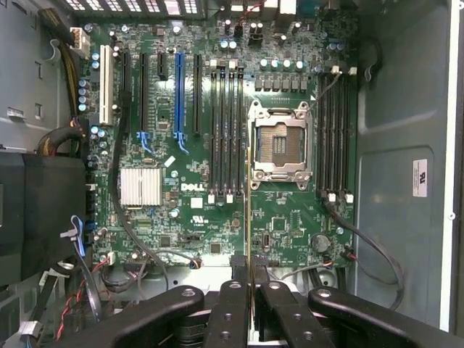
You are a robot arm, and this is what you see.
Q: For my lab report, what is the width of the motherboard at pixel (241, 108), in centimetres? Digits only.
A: 30.7
